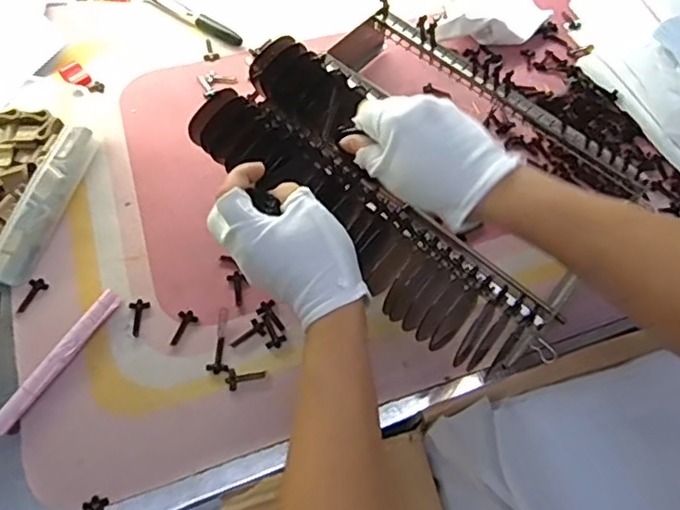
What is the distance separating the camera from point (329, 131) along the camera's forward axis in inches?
18.24

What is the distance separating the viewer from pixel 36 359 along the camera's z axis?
487 mm

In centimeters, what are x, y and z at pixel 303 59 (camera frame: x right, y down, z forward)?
(-3.0, -16.5, 49.1)

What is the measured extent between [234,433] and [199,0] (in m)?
0.462

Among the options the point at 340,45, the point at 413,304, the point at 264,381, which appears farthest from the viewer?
the point at 340,45

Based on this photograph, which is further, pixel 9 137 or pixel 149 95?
pixel 149 95

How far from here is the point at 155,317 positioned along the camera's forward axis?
0.500 metres

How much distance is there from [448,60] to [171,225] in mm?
302

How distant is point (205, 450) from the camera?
46.8cm

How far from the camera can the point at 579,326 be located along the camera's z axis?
50.6cm

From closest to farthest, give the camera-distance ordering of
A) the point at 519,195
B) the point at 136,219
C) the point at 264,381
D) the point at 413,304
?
the point at 519,195
the point at 413,304
the point at 264,381
the point at 136,219

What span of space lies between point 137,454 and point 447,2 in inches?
22.65

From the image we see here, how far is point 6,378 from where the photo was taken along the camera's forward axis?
19.00 inches

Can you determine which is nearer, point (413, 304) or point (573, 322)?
point (413, 304)

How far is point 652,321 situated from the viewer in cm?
36.2

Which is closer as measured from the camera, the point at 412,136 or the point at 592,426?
the point at 412,136

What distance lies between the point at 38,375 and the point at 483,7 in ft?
1.943

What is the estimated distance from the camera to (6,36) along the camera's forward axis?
602mm

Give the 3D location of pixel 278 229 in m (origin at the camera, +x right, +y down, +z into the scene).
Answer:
(-0.041, -0.018, 0.404)

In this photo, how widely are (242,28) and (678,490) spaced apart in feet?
1.970

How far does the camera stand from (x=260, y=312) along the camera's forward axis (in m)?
0.505

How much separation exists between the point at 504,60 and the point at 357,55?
0.172m

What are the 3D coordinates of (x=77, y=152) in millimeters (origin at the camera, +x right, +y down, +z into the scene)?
(-238, -94, 543)
